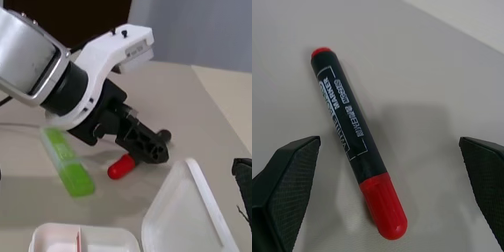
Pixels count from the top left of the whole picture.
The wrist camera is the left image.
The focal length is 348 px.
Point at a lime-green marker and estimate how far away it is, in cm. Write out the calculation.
Position in the image: (68, 162)
Opposite edges: (55, 168), (76, 155)
Span in pixels = √((76 − 55)² + (168 − 155)²) = 25 px
Actual span ≈ 2.8 cm
Distance = focal length × actual span / span in pixels = 348 × 2.8 / 25 = 39.0 cm
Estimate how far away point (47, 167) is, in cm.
39.0
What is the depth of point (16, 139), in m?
0.418
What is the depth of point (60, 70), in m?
0.273
